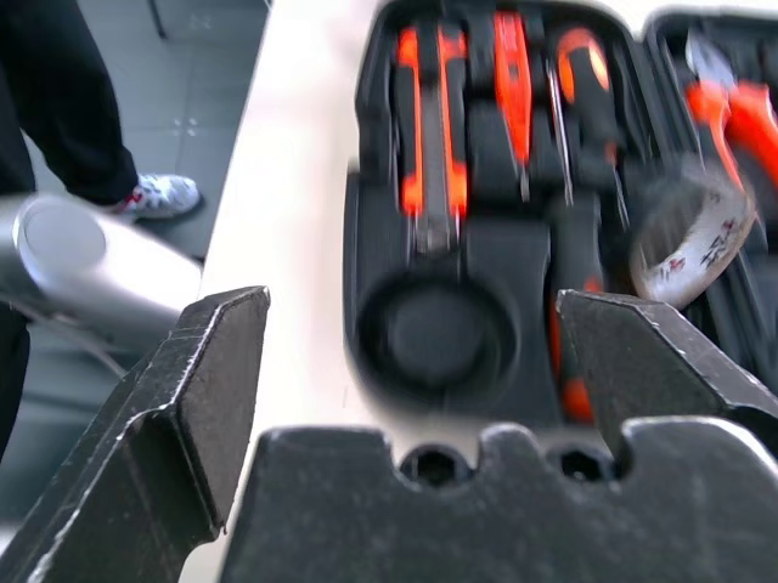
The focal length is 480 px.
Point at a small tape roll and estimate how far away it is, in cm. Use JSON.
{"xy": [695, 225], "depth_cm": 17.8}
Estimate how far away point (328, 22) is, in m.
0.288
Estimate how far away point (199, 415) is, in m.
0.063
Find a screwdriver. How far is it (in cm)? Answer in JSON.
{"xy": [576, 267], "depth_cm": 19.4}
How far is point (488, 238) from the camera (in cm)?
20.2
